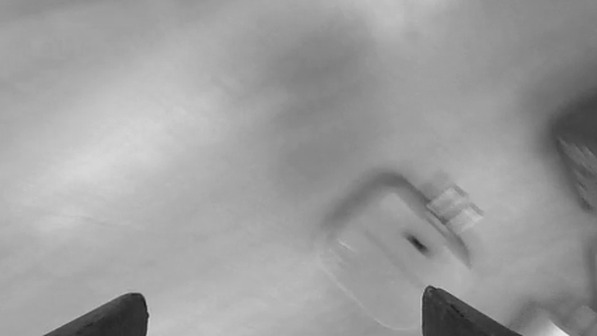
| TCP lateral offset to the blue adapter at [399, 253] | 53 mm right |
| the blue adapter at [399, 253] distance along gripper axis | 68 mm |
